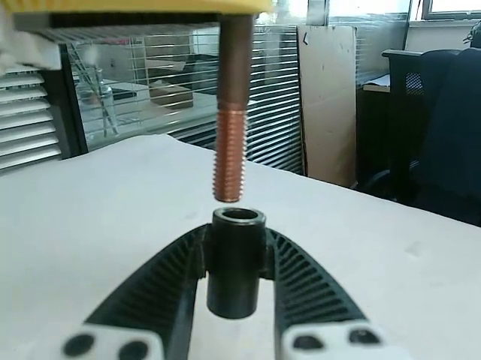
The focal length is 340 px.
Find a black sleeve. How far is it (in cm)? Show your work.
Pixel: (234, 264)
Opposite edges: (235, 208), (235, 319)
Size in pixels = 319 − 208 = 111 px
True size ≈ 4.2 cm
Depth = focal length × true size / size in pixels = 340 × 4.2 / 111 = 12.9 cm
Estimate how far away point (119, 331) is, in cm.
7.5
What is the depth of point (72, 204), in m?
0.535
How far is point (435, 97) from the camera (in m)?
0.595
